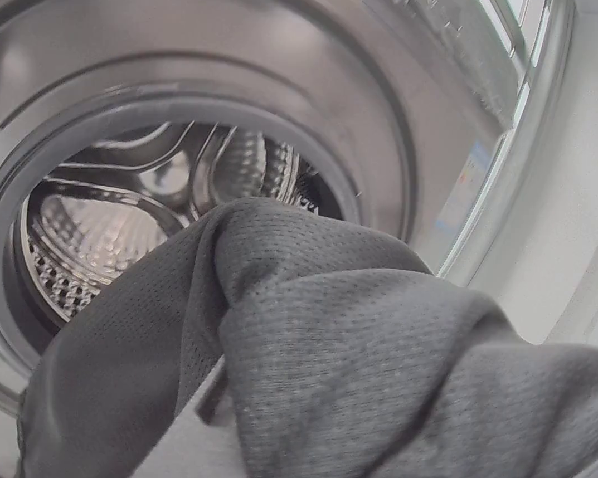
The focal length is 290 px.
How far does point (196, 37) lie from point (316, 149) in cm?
11.3

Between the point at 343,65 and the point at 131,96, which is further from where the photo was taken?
the point at 343,65

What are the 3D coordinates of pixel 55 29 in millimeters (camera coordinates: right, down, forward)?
(-129, -101, 93)

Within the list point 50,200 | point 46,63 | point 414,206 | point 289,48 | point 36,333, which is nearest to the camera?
point 46,63

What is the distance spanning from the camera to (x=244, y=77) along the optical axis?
0.157m

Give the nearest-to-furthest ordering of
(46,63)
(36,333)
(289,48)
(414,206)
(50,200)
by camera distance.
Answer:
1. (46,63)
2. (289,48)
3. (36,333)
4. (414,206)
5. (50,200)

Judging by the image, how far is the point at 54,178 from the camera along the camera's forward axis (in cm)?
35.8

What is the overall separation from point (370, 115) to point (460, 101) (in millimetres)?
117

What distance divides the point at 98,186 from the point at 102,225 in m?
0.072

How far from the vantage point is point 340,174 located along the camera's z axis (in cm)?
22.7

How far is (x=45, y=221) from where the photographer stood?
0.378 m

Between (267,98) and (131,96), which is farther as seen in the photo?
(267,98)

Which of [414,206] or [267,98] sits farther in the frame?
[414,206]

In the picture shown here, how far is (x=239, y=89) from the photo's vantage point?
0.517ft

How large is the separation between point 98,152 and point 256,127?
33.7 centimetres

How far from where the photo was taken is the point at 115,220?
1.436 ft

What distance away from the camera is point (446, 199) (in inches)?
12.54

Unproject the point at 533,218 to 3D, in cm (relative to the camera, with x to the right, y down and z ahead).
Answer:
(166.4, -5.7, 176.7)

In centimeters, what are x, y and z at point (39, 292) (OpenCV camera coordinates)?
(-24.5, 6.7, 22.2)

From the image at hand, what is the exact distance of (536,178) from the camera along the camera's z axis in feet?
5.767

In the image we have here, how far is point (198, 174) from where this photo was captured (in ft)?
1.477

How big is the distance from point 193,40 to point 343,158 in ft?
0.467

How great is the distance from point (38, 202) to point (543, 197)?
256.3 cm
